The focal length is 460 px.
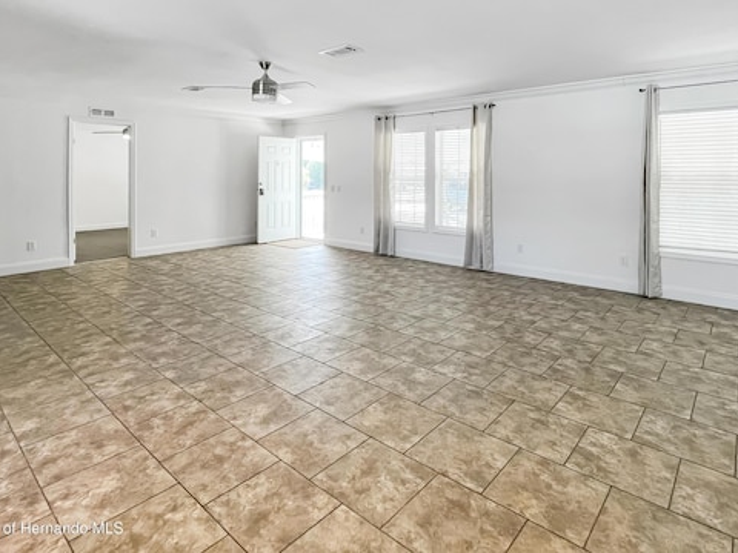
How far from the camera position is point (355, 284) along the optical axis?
598cm

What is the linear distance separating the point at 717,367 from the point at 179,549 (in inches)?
143

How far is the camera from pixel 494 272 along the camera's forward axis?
6.70m

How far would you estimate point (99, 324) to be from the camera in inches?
171

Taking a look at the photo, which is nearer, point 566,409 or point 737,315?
point 566,409

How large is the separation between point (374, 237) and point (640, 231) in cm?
425

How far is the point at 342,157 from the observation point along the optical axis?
873 cm

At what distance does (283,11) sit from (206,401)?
9.01 ft

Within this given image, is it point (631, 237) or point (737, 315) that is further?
point (631, 237)

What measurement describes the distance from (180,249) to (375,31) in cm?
616

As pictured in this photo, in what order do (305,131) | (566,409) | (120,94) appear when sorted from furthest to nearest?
(305,131)
(120,94)
(566,409)

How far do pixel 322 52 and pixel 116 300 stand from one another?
3459 millimetres

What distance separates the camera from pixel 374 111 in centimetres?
800

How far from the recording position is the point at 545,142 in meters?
6.05

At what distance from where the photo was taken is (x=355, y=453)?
2.30m

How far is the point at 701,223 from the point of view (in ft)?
16.3

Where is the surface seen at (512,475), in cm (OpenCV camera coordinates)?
(66, 92, 211)

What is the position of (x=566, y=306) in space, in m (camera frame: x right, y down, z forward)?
(2.14, 0.32, 4.97)

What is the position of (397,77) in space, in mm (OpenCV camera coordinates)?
(338, -2344, 5447)

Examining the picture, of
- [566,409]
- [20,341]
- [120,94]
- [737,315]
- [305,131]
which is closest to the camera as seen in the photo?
[566,409]

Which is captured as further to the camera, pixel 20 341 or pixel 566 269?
pixel 566 269

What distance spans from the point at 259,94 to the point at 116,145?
336 inches

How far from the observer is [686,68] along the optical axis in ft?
15.6
